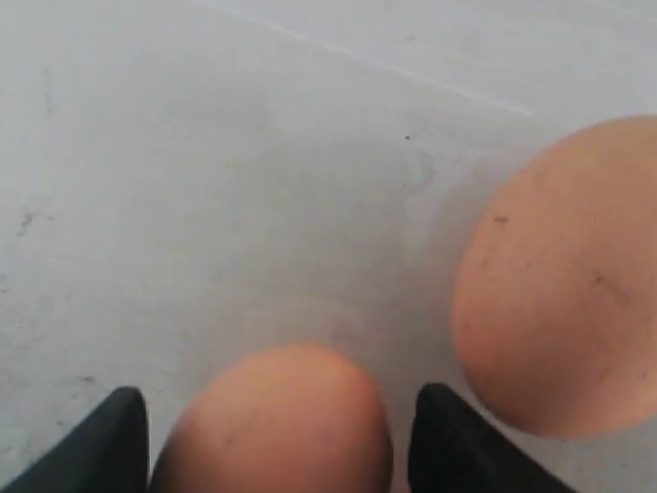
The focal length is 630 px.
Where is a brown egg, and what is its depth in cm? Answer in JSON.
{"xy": [270, 483], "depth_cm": 9.9}
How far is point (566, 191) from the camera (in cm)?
9.7
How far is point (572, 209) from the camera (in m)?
0.095
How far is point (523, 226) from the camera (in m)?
0.100
